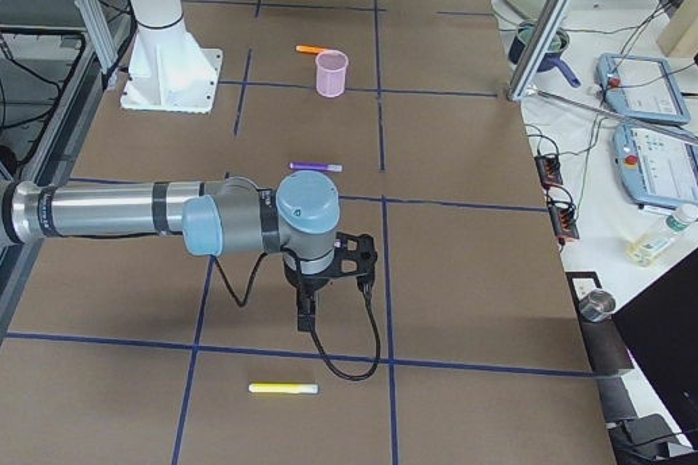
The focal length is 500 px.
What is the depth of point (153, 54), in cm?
134.5
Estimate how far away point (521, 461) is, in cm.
90.6
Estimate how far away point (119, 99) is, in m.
1.438
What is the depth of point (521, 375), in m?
0.994
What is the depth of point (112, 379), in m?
0.987
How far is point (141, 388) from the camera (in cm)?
97.8
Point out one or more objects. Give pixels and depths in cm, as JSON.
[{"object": "purple highlighter pen", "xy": [332, 166], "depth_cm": 129.4}, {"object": "orange highlighter pen", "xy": [299, 47], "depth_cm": 157.2}, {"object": "yellow highlighter pen", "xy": [294, 388], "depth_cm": 97.1}, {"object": "small steel cup", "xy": [597, 306], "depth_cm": 109.0}, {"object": "pink translucent pen holder", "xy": [330, 70], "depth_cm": 139.5}, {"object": "blue saucepan with lid", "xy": [552, 60], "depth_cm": 161.4}]
